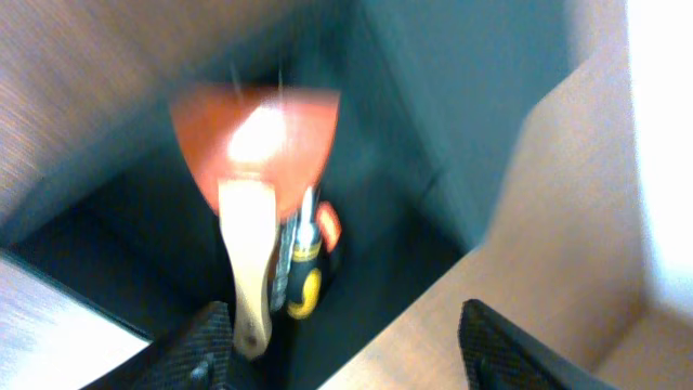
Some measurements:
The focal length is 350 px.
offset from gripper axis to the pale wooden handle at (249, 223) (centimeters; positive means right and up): [-6.0, -3.9]
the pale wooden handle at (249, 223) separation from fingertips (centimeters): 13.7
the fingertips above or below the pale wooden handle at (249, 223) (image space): below
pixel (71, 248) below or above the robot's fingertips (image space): above
